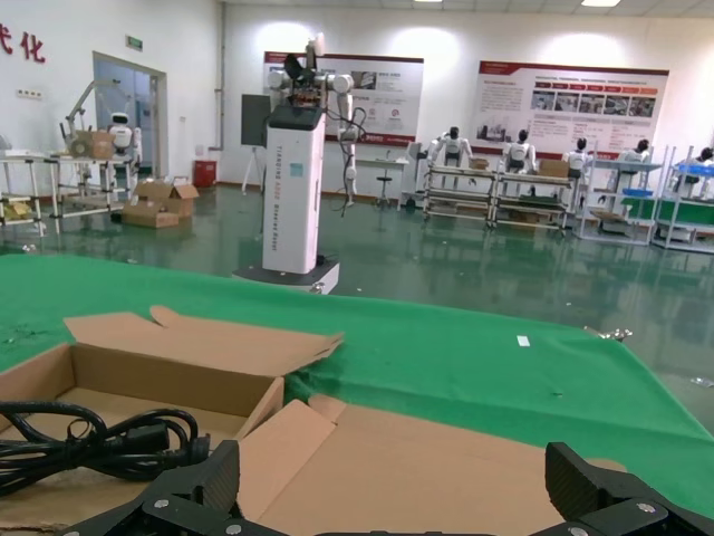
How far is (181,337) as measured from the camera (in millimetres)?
602

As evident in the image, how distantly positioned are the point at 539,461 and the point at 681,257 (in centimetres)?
577.5

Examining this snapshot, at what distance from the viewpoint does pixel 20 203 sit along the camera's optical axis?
4.047 metres

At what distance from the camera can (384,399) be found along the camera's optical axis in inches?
20.21

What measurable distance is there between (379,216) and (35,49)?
4.259 metres

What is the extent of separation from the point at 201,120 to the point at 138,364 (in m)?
7.169

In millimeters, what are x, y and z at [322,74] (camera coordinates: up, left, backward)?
(1156, 215, -2566)

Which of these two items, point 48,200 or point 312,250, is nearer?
point 312,250

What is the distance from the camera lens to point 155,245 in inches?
159.39

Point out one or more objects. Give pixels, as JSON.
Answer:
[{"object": "cable", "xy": [100, 441]}]

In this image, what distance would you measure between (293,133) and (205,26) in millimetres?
5431

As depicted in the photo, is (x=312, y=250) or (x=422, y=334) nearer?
(x=422, y=334)

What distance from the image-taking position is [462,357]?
63.0 cm

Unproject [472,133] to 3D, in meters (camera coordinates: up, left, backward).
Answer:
(1.995, -1.646, -6.349)

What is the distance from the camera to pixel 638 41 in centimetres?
571.6

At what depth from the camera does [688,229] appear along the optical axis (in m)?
5.165

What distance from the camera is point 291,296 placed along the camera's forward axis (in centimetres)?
81.8

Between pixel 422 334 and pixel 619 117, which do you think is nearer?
pixel 422 334
